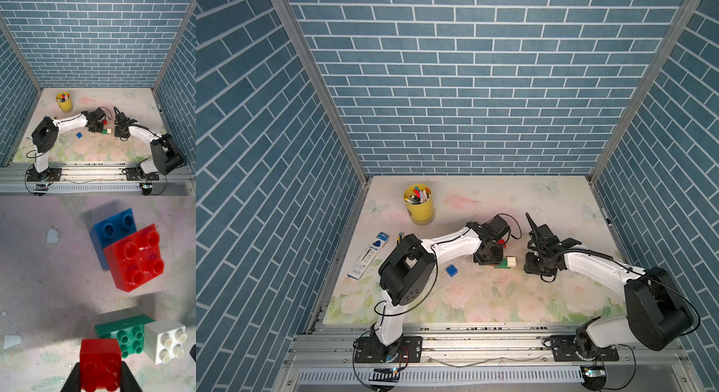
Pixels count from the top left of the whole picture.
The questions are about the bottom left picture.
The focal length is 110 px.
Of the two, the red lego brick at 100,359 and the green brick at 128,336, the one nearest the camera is the red lego brick.
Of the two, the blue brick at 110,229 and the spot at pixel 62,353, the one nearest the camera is the blue brick at 110,229.
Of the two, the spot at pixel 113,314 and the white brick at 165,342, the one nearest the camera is the white brick at 165,342.
